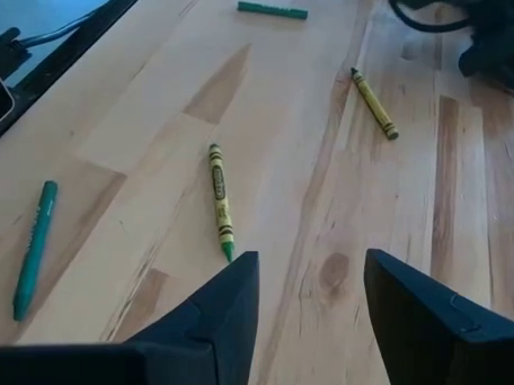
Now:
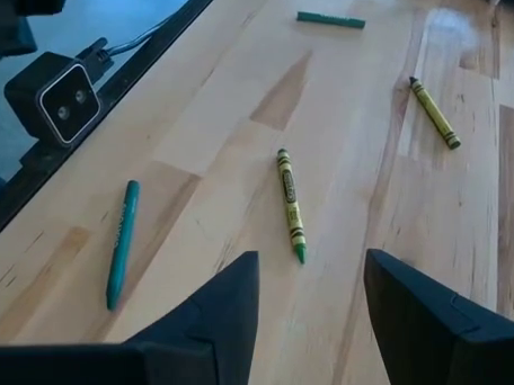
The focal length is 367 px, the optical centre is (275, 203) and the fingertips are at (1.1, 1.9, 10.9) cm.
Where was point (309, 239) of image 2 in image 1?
[238, 236]
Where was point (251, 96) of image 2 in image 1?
[186, 89]
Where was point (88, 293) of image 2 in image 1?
out of view
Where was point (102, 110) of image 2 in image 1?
[17, 106]
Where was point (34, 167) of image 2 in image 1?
out of view
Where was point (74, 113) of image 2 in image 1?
out of view
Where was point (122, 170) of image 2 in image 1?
[39, 170]
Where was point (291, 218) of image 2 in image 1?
[219, 216]
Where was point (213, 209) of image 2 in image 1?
[138, 209]
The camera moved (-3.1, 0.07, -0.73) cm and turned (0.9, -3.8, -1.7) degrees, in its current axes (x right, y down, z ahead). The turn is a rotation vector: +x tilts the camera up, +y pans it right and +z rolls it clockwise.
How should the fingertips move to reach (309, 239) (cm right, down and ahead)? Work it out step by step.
Match in image 1: (238, 236)
Lens distortion: small
Without the rotation = (238, 236) rotated by (-0.9, 3.8, 1.7) degrees = (261, 241)
Parallax in x = 261 - 309 = -48 px
Pixels from centre = 261 - 275 = -14 px
Depth = (focal length × move right - pixels from centre × move ahead) / parallax = (367 × (-3.1) - (-14) × (-0.73)) / (-48) = (-1137.7 - 10.22) / (-48) = -1147.92 / (-48) = 23.9 cm
Right of the camera = (x - centre x) × depth / focal length = (309 - 275) × 23.9 / 367 = 2.2 cm
Down from the camera = (y - centre y) × depth / focal length = (239 - 203) × 23.9 / 367 = 2.3 cm
From the fingertips = (right, down, depth) - fingertips = (2.2, 2.3, 23.9) - (1.1, 1.9, 10.9) = (1.1, 0.4, 13.0) cm
Between the fingers? no
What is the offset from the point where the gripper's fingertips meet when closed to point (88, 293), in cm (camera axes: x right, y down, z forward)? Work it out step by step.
Match in image 1: out of view, so can't triangulate
Depth by eye ≈ 21.1 cm
Right of the camera ≈ -10.9 cm
Down from the camera ≈ 5.2 cm
From the fingertips = (right, down, depth) - fingertips = (-10.9, 5.2, 21.1) - (1.1, 1.9, 10.9) = (-12.0, 3.3, 10.2) cm
Between the fingers? no
